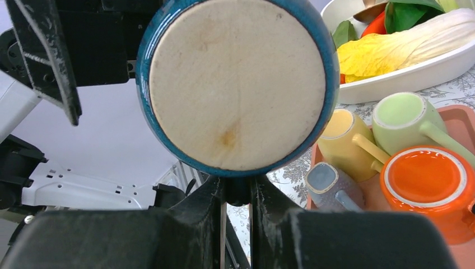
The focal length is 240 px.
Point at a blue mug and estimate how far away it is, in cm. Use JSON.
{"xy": [238, 75], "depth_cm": 8.4}
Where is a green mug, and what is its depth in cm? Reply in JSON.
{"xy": [408, 121], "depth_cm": 27.7}
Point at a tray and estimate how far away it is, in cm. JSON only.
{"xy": [413, 78], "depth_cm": 38.3}
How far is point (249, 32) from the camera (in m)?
0.079
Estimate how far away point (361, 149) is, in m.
0.330
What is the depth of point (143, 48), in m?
0.083
